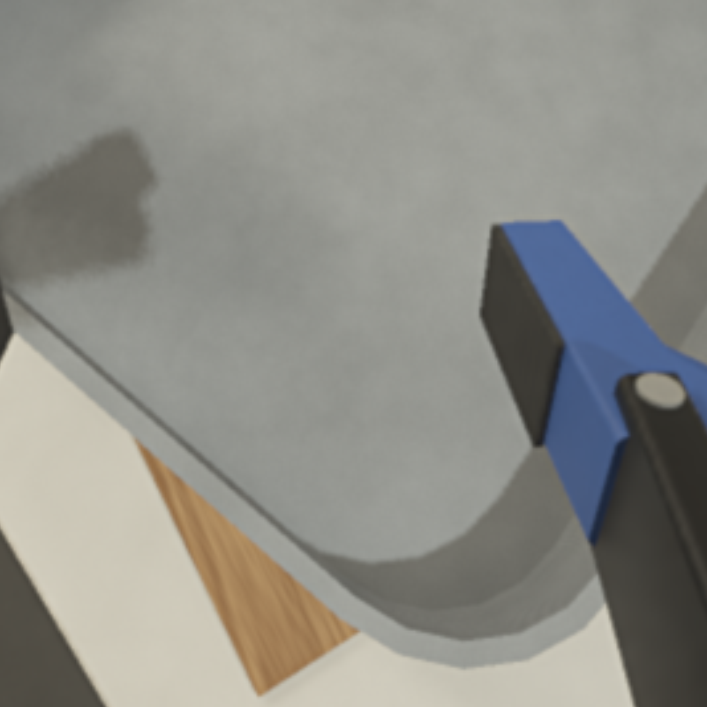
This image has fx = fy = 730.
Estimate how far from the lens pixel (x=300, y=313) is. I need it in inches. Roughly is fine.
Approx. 10 inches.
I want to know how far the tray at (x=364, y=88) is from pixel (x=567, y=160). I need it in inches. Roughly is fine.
Approx. 3 inches.
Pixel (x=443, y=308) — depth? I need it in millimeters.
Approx. 267 millimeters.
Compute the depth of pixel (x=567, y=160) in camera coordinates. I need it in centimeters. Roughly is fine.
Approx. 28 centimeters.
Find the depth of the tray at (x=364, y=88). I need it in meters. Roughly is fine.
Approx. 0.27 meters.
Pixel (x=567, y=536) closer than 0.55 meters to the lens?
Yes.
